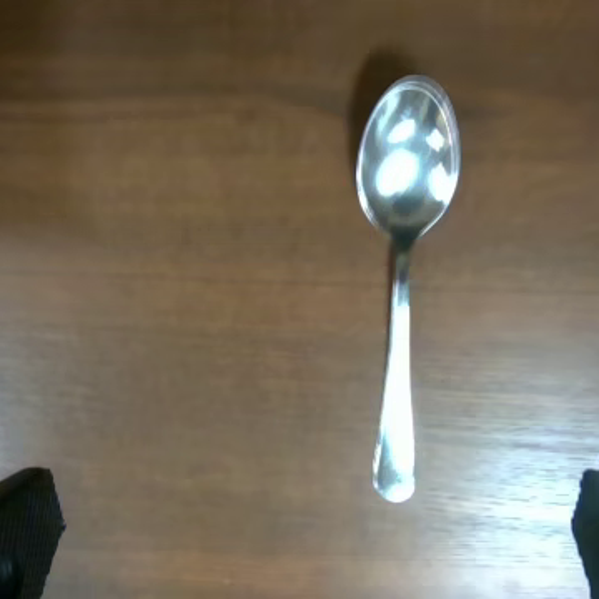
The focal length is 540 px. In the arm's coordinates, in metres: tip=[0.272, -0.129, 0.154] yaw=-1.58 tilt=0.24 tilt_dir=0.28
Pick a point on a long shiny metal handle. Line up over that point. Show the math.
Long shiny metal handle: pixel (395, 446)
Where the gripper would land: (337, 304)
Gap right in the picture ≈ 0.031 m
Gap up in the picture ≈ -0.072 m
Picture right, in the arm's axes = (cos(yaw), sin(yaw)) = (cos(-1.58), sin(-1.58)) = (-0.009, -1.000)
Picture up, in the arm's axes = (-sin(yaw), cos(yaw)) = (1.000, -0.009)
Move = gap right × picture right + gap up × picture up = 0.031 × (-0.009, -1.000) + (-0.072) × (1.000, -0.009) = (-0.072, -0.030) m
New position = tip + move = (0.272, -0.129) + (-0.072, -0.030) = (0.200, -0.159) m
Distance to move = √((-0.072)² + (-0.030)²) = 0.078 m
Lined up to begin with (within 0.02 m)? 0.078 ≥ 0.02, so no
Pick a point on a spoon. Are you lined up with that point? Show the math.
Spoon: pixel (410, 142)
Where the gripper would land: (337, 304)
Gap right in the picture ≈ 0.028 m
Gap up in the picture ≈ 0.071 m
Picture right, in the arm's axes = (cos(yaw), sin(yaw)) = (cos(-1.58), sin(-1.58)) = (-0.009, -1.000)
Picture up, in the arm's axes = (-sin(yaw), cos(yaw)) = (1.000, -0.009)
Move = gap right × picture right + gap up × picture up = 0.028 × (-0.009, -1.000) + 0.071 × (1.000, -0.009) = (0.071, -0.029) m
New position = tip + move = (0.272, -0.129) + (0.071, -0.029) = (0.343, -0.158) m
Distance to move = √(0.071² + (-0.029)²) = 0.077 m
Lined up (within 0.02 m)? 0.077 ≥ 0.02, so no
